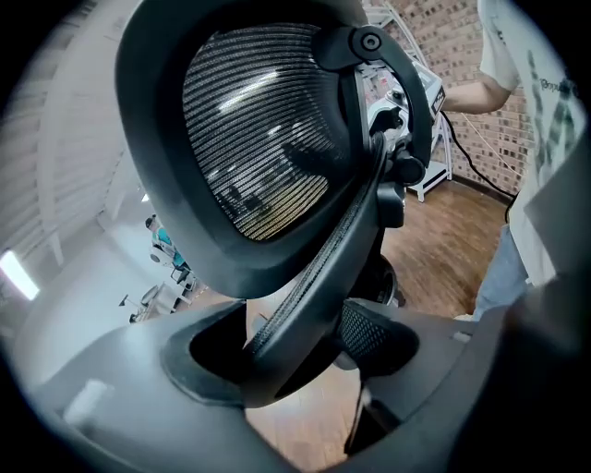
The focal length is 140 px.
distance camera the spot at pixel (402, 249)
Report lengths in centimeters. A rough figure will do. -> The camera is 101 centimeters from the spot at pixel (402, 249).
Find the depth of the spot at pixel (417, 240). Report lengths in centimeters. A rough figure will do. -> Depth: 97 centimeters.
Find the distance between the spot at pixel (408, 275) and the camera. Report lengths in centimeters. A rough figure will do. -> I'd estimate 84 centimeters.
